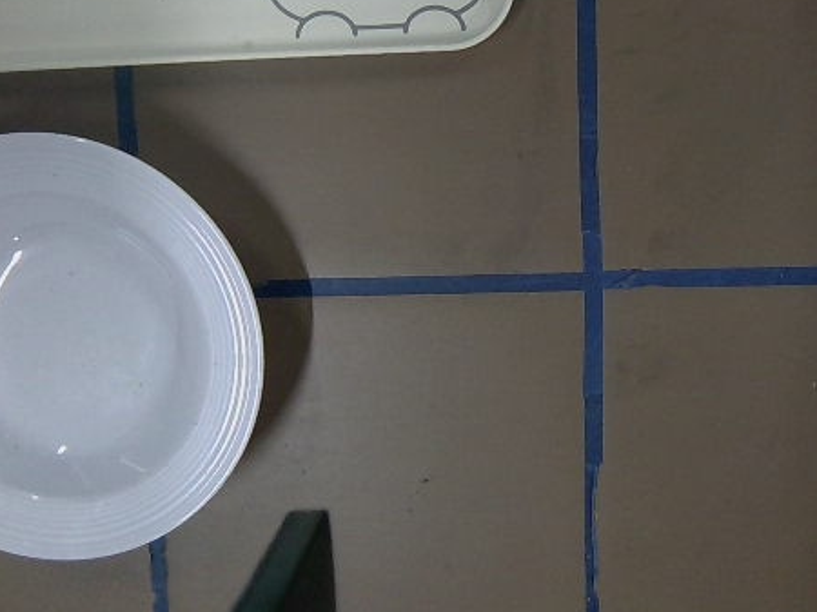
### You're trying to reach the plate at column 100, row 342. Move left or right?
left

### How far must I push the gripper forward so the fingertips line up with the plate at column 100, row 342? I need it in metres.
0.290 m

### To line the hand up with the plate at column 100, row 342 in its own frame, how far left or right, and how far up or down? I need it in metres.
left: 0.239 m and down: 0.035 m

